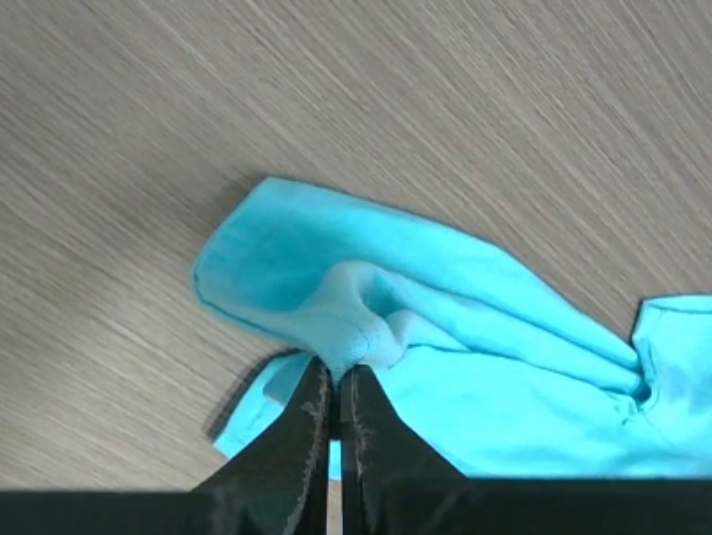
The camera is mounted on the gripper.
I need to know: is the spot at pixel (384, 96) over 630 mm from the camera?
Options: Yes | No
No
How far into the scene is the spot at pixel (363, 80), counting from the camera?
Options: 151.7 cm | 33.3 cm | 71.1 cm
33.3 cm
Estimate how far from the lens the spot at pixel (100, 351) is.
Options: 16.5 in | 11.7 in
11.7 in
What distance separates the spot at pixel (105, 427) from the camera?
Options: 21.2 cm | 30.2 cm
30.2 cm
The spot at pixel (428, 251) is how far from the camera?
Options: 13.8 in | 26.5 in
13.8 in
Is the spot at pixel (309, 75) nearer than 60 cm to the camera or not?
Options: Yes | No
Yes
